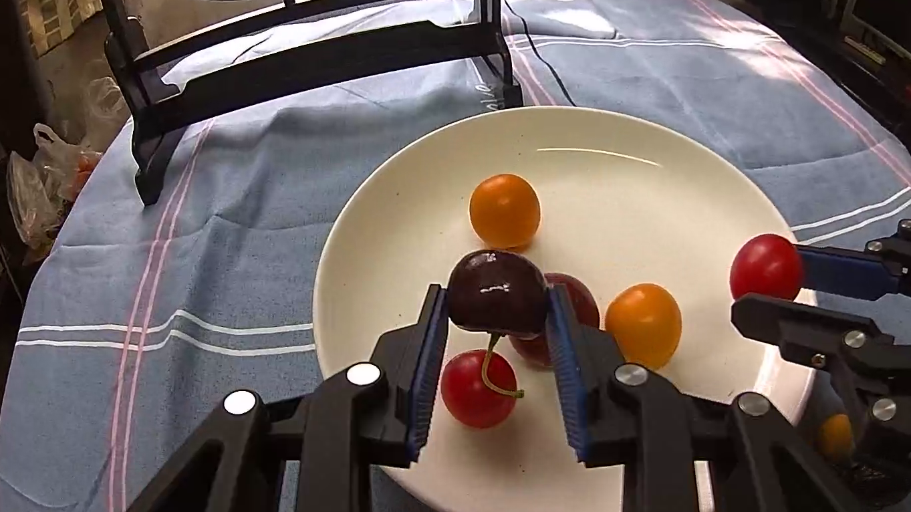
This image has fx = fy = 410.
12 mm wide hole, the dark cherry located at (495, 292) pass or not No.
Is the black stand located at (161, 111) nearer to the camera than the dark cherry located at (495, 292), or the other way round? The dark cherry.
